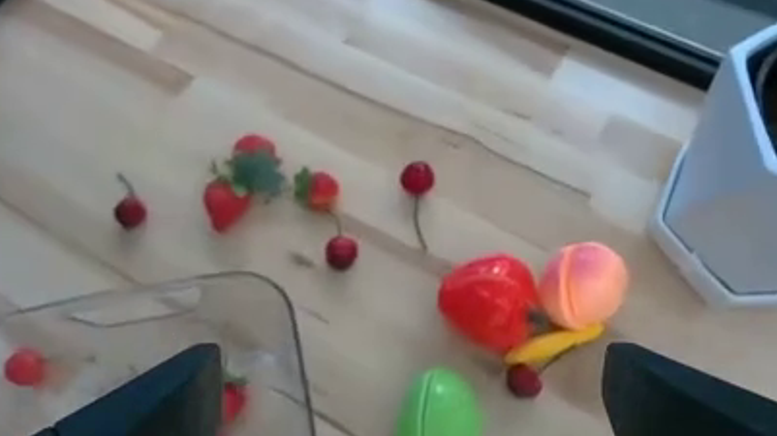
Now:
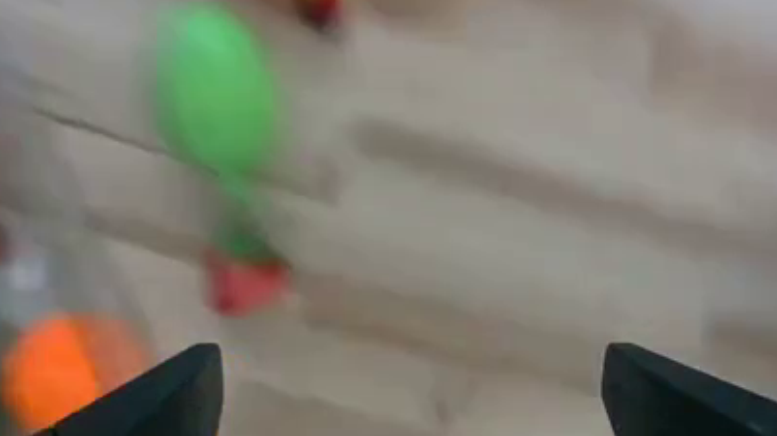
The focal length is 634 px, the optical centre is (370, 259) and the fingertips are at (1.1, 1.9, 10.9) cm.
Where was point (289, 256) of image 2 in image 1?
out of view
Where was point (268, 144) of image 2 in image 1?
out of view
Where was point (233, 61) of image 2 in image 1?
[457, 409]
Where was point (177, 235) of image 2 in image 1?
out of view
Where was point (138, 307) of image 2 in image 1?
out of view
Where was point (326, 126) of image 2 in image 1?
out of view
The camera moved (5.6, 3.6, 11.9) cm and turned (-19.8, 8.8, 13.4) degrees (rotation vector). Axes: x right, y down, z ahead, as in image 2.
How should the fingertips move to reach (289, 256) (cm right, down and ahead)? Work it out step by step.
In image 1: out of view, so can't triangulate
Depth ≈ 29.0 cm
Right of the camera = (x - centre x) * depth / focal length = (289 - 370) * 29.0 / 634 = -3.7 cm
Down from the camera = (y - centre y) * depth / focal length = (256 - 259) * 29.0 / 634 = -0.1 cm
From the fingertips = (right, down, depth) - fingertips = (-3.7, -0.1, 29.0) - (1.1, 1.9, 10.9) = (-4.8, -2.0, 18.1) cm
If I closed now, would that point be between the fingertips? no
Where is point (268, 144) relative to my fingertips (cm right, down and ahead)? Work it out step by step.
In image 1: out of view, so can't triangulate
Depth ≈ 27.1 cm
Right of the camera = (x - centre x) * depth / focal length = (268 - 370) * 27.1 / 634 = -4.4 cm
Down from the camera = (y - centre y) * depth / focal length = (144 - 259) * 27.1 / 634 = -4.9 cm
From the fingertips = (right, down, depth) - fingertips = (-4.4, -4.9, 27.1) - (1.1, 1.9, 10.9) = (-5.5, -6.8, 16.2) cm
If I closed now, would that point be between the fingertips? no
